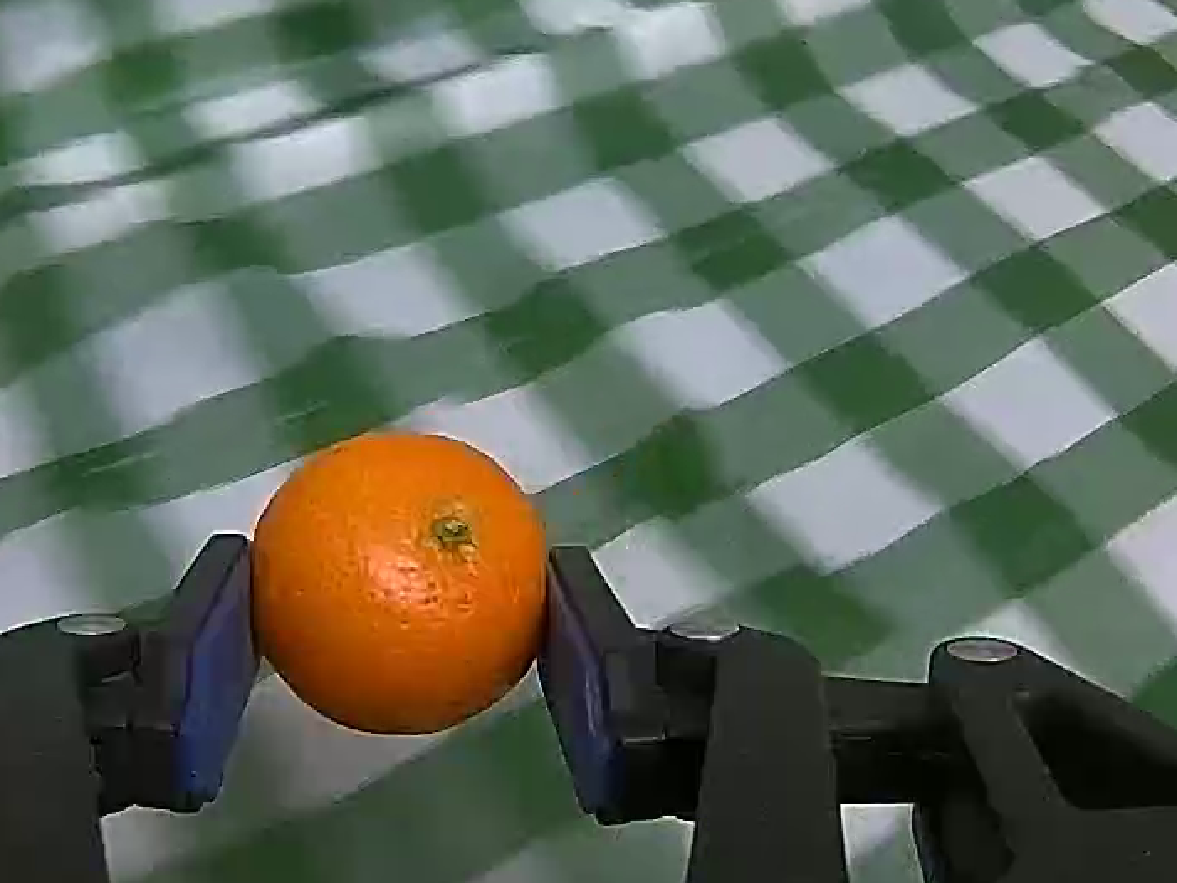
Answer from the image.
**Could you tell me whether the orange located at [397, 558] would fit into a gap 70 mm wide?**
yes

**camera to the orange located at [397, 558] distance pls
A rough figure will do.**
0.12 m

